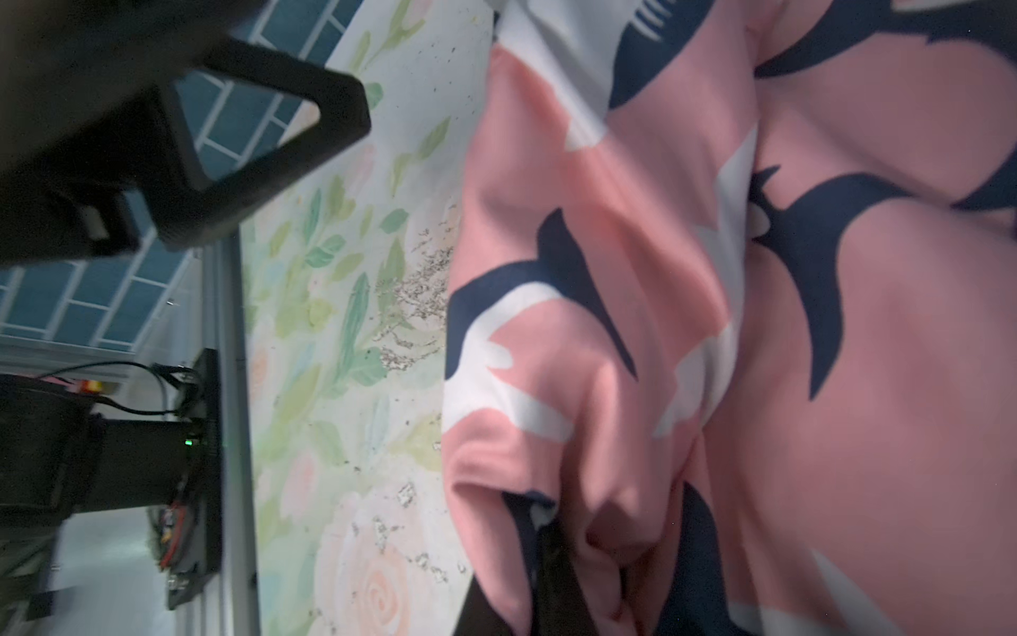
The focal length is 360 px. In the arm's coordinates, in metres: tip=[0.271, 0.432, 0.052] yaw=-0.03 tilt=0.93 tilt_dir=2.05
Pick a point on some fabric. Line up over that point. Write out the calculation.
Fabric: pixel (789, 274)
Spot straight below the gripper: (570, 509)
Error right in the image ≈ 0.072 m
Error up in the image ≈ 0.061 m
Image right, in the arm's axes = (cos(yaw), sin(yaw)) = (cos(-0.03), sin(-0.03)) = (1.000, -0.030)
Image up, in the arm's axes = (-sin(yaw), cos(yaw)) = (0.030, 1.000)
Move = error right × image right + error up × image up = 0.072 × (1.000, -0.030) + 0.061 × (0.030, 1.000) = (0.074, 0.059) m
Target = tip + move = (0.271, 0.432) + (0.074, 0.059) = (0.345, 0.491) m
Distance to move = √(0.074² + 0.059²) = 0.095 m
Lined up to begin with (within 0.02 m)? 0.095 ≥ 0.02, so no
